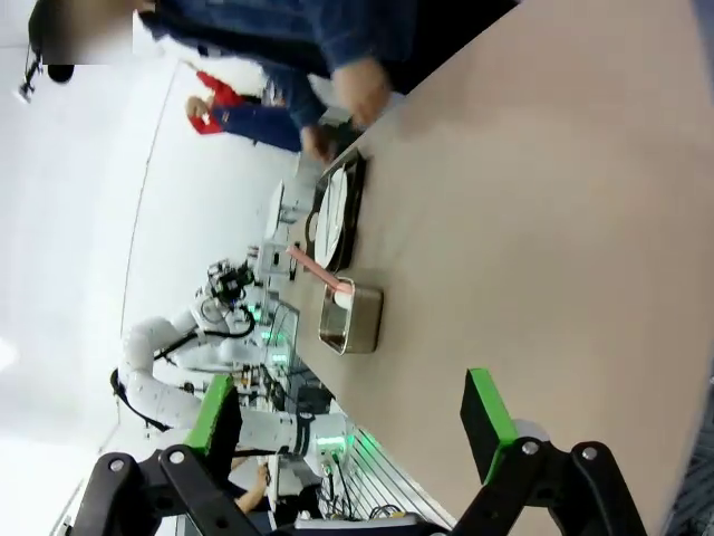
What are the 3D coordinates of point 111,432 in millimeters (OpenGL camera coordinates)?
(-3340, -2145, -4459)

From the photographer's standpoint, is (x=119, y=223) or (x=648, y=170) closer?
(x=648, y=170)

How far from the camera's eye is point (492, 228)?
415mm

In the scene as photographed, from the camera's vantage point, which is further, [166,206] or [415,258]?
[166,206]

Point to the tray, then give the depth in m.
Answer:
(355, 199), 0.881 m

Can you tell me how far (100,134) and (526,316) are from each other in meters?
5.50

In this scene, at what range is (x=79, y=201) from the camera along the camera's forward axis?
4.21 m

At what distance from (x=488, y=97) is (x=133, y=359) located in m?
1.05

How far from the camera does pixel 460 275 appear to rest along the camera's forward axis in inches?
18.22

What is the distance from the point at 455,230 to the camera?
0.48m

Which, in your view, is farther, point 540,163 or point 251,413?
point 251,413

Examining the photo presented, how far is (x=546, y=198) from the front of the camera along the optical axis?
341 millimetres

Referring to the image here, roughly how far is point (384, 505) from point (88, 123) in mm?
5435

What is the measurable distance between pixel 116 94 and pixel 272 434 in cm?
516.0

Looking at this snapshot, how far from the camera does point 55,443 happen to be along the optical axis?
382.0 cm

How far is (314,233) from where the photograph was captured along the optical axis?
1.26 m

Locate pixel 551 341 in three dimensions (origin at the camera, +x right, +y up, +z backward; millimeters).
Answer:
(161, -57, -310)

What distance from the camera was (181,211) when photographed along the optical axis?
481.8cm
